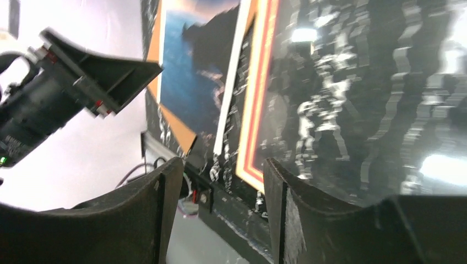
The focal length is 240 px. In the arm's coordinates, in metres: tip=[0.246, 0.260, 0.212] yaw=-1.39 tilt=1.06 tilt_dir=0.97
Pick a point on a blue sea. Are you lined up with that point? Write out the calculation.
Blue sea: at (187, 88)
Going straight down, the gripper lands at: (360, 127)
Offset right in the image ~ -0.374 m
Offset up in the image ~ 0.038 m
Image right, in the arm's axes = (cos(yaw), sin(yaw)) = (cos(-1.39), sin(-1.39)) = (0.180, -0.984)
Image up, in the arm's axes = (-sin(yaw), cos(yaw)) = (0.984, 0.180)
Move = offset right * image right + offset up * image up = -0.374 * (0.180, -0.984) + 0.038 * (0.984, 0.180) = (-0.030, 0.375) m
New position = tip + move = (0.246, 0.260) + (-0.030, 0.375) = (0.216, 0.635) m
Distance to move = sqrt((-0.030)**2 + 0.375**2) = 0.376 m
Lined up (within 0.02 m)? 0.376 >= 0.02, so no
